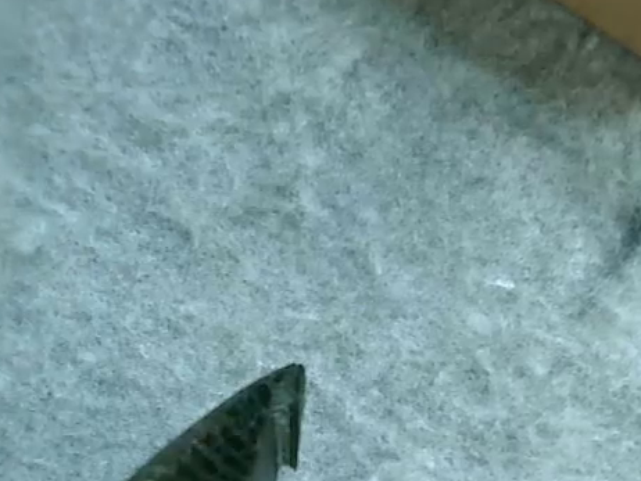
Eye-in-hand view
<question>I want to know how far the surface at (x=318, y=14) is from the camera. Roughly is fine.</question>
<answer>The distance between the camera and the surface at (x=318, y=14) comes out to 17 centimetres.</answer>
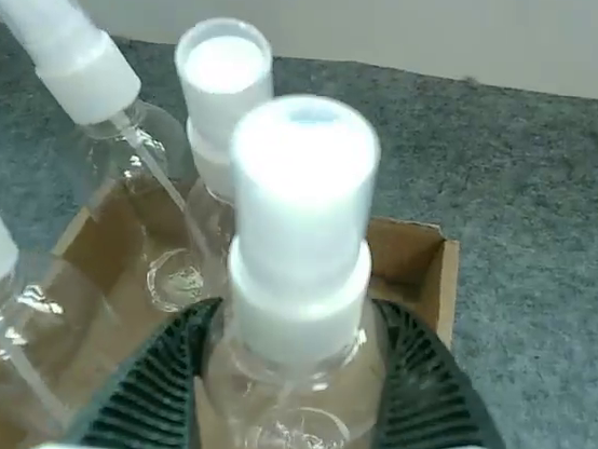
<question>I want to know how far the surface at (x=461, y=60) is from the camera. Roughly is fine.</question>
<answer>The distance between the camera and the surface at (x=461, y=60) comes out to 30 centimetres.</answer>
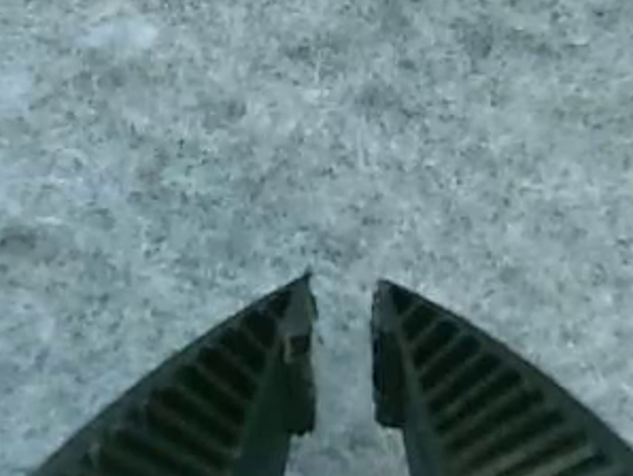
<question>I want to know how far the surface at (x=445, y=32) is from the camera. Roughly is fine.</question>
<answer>The distance between the camera and the surface at (x=445, y=32) comes out to 13 centimetres.</answer>
